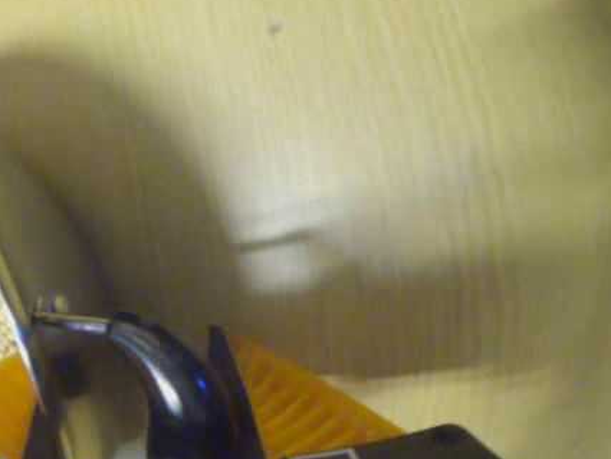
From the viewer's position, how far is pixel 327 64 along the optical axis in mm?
141

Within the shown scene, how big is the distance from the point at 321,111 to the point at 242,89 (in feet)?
0.095

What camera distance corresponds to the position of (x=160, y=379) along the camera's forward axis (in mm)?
102

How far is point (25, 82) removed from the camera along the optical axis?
168 millimetres

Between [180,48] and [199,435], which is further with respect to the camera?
[180,48]

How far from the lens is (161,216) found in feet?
0.531

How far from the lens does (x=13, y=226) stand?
107mm

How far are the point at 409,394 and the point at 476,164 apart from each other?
0.087m

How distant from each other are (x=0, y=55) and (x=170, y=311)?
0.160 m

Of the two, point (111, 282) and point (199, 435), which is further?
point (111, 282)

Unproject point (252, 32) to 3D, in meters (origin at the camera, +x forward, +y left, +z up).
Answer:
(0.144, 0.015, 0.076)

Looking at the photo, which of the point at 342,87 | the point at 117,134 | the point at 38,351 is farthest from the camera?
the point at 117,134

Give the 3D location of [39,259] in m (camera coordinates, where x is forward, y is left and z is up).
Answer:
(0.113, 0.072, -0.012)

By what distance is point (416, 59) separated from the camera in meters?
0.135

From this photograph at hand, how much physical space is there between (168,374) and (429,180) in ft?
0.316

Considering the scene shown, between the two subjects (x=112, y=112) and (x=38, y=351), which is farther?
(x=112, y=112)

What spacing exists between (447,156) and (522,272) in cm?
4.9

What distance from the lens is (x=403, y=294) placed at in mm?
148

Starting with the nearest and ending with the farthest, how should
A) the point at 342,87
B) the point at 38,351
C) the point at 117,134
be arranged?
the point at 38,351 → the point at 342,87 → the point at 117,134

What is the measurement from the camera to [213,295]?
161mm

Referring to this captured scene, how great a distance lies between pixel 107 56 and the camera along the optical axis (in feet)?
0.516

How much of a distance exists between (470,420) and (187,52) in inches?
7.25

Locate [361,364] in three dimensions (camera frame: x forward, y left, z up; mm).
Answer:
(153, -22, -52)
